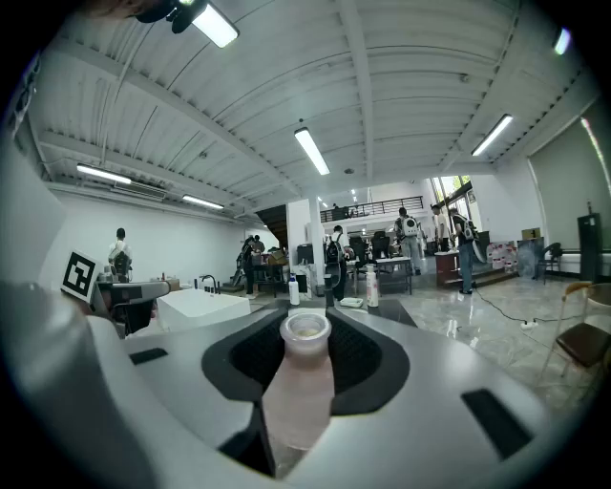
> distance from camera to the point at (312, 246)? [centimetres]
426.2 cm
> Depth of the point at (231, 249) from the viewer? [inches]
234.3 in
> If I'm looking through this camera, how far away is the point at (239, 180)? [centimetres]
349.8 cm
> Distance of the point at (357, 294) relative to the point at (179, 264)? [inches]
223.4 in
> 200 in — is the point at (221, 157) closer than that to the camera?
yes
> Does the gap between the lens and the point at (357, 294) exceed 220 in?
no
